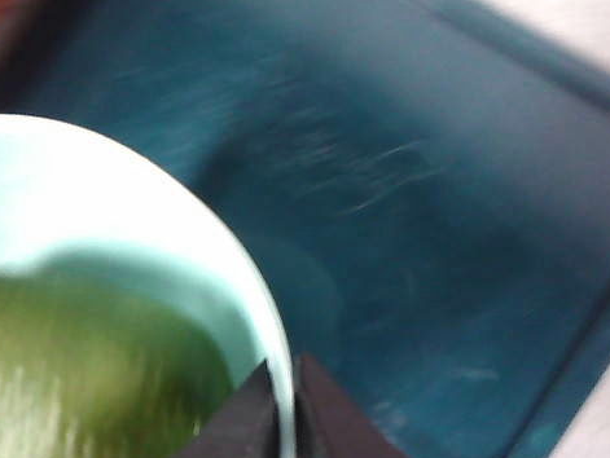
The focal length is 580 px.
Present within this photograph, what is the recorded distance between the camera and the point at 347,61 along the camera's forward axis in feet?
0.77

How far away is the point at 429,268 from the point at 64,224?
135 mm

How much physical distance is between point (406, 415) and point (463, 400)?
22mm

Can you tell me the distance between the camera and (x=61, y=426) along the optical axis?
0.11m

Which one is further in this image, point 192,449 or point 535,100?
point 535,100

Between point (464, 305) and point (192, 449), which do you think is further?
point (464, 305)

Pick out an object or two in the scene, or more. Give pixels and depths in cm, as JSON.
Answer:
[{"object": "dark green avocado", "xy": [55, 392], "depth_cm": 11.4}, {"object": "dark tray", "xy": [403, 224], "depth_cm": 22.6}]

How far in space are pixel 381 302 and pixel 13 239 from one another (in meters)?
0.13

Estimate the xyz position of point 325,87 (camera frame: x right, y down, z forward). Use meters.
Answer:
(0.008, -0.057, 0.234)

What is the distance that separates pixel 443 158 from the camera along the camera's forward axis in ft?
0.74

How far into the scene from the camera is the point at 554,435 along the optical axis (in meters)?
0.21

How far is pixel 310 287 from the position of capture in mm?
227

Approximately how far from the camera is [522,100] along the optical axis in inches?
8.88

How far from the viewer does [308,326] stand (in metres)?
0.23

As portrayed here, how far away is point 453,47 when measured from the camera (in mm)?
230

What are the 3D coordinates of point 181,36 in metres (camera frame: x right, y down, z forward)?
(-0.051, -0.080, 0.241)

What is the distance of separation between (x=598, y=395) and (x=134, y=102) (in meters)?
0.21
